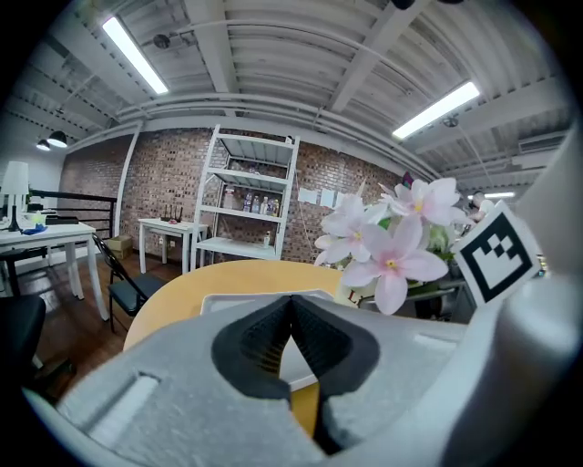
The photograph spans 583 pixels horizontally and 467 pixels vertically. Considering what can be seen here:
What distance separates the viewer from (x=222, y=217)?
2.040 m

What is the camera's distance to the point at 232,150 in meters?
1.799

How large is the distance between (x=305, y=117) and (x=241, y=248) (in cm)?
214.7

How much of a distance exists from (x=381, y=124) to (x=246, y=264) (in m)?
2.932

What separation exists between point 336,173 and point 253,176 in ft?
4.996

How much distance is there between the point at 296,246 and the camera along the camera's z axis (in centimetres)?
226.3

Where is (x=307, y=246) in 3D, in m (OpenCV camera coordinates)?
(0.261, 0.279, 2.294)

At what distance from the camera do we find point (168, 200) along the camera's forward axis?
1858 mm

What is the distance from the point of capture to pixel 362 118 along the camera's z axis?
71.63 inches

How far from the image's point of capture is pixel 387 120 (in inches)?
65.53

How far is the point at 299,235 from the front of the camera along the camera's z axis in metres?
2.255

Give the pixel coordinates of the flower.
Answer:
[392,246]

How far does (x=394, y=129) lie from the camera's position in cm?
133.1

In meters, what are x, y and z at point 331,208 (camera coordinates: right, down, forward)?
(0.673, -0.375, 2.301)

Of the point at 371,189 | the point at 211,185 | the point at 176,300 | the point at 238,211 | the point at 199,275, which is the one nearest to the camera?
the point at 176,300

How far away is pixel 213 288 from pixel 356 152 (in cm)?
296.0

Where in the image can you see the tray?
[247, 299]

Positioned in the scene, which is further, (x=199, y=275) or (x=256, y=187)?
(x=256, y=187)

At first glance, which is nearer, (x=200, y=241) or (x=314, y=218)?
(x=200, y=241)
